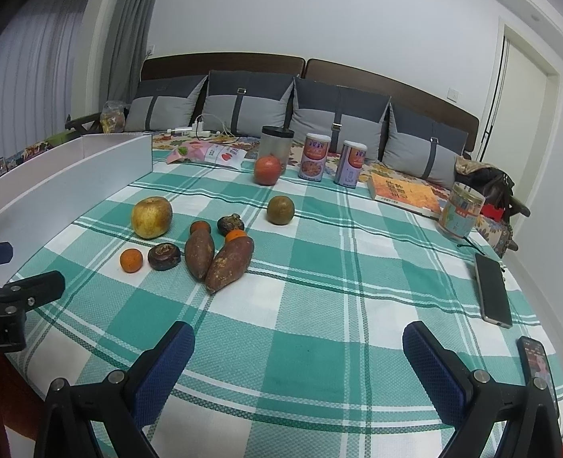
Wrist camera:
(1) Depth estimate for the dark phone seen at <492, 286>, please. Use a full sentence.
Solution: The camera sees the dark phone seen at <492, 286> at a depth of 12.3 inches.
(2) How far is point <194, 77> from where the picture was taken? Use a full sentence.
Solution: The estimated depth of point <194, 77> from the camera is 54.4 inches.
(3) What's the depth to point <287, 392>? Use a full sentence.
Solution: The scene depth at point <287, 392> is 7.0 inches.
